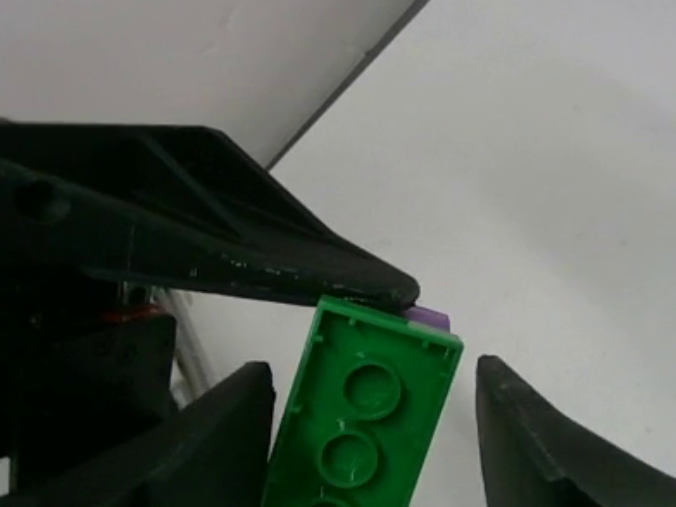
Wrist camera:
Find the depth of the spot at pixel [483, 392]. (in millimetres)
125
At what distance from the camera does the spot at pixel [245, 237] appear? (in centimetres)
15.2
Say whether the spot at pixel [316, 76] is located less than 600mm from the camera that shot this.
Nope.
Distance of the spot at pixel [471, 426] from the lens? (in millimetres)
466
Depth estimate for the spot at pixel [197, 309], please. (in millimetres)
717
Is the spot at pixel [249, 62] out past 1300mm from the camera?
Nope.
